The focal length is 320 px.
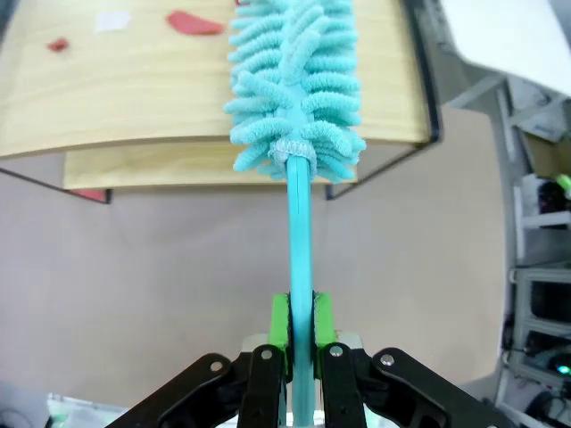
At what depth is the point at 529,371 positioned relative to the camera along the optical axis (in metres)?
1.309

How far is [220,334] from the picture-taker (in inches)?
20.75

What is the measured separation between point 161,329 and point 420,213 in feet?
1.712

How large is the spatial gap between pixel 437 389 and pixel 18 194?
2.416 feet

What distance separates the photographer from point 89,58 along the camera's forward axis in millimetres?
201

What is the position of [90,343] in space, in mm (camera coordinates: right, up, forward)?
(-374, -232, 495)

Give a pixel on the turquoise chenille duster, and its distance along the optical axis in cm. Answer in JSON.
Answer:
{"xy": [294, 89], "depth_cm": 14.6}

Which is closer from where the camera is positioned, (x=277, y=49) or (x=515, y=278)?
(x=277, y=49)

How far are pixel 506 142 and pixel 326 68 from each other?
2.104 meters

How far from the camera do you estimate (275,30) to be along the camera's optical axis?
0.511 ft

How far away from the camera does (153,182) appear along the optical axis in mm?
377

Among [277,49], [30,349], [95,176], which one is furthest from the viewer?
[30,349]

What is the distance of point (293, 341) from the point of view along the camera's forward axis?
133mm

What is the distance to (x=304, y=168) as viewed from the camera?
138 mm

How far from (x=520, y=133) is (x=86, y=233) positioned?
7.608 ft

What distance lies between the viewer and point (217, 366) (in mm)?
97

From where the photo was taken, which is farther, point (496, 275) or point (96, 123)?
point (496, 275)

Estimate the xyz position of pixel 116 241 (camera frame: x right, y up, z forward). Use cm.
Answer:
(-30.7, -3.7, 51.7)
